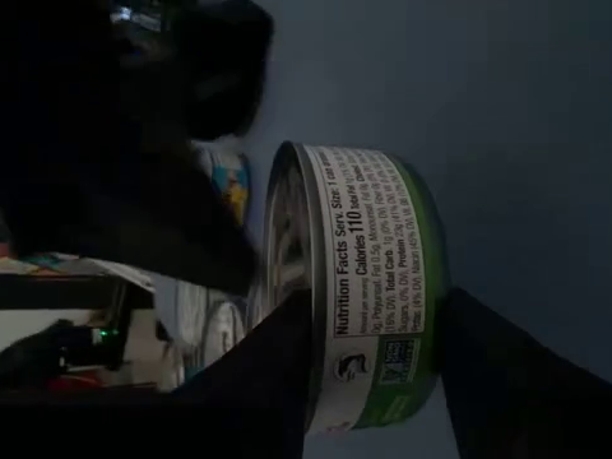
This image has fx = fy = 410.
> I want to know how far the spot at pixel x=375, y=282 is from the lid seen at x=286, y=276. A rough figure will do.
Roughly 49 millimeters.
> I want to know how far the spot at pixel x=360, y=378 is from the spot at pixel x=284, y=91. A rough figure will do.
Roughly 255 millimeters.
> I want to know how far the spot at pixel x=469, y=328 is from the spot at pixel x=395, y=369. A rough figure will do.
Roughly 25 millimeters.
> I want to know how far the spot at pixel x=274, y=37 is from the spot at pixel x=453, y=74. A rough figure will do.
Roughly 198 millimeters.
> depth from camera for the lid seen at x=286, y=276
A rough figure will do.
Roughly 136 millimeters.
